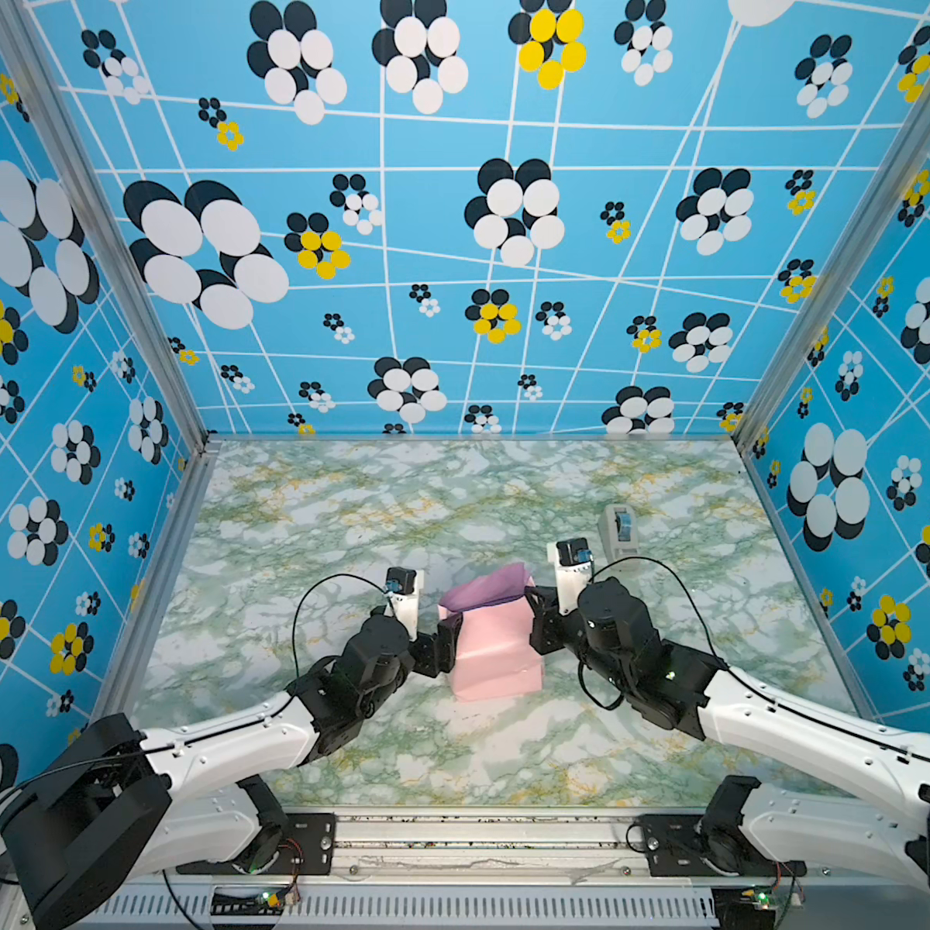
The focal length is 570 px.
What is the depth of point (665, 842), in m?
0.749
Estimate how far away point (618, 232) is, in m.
0.931
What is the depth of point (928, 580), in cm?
80.6
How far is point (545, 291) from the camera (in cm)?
100.6
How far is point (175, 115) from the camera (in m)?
0.804
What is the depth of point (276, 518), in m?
1.099
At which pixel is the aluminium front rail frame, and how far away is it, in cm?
(385, 872), 73.9 cm
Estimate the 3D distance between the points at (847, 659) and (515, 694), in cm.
57.4
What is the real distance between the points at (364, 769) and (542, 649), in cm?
32.3
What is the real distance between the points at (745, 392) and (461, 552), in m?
0.695
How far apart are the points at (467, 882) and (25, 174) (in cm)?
109.2
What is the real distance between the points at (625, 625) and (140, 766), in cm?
45.8
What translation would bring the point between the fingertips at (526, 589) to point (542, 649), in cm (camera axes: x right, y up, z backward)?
0.4, -5.9, 9.5
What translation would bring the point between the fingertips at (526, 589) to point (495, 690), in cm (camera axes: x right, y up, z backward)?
-3.8, -16.4, -5.5
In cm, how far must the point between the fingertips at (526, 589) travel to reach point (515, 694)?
18.4
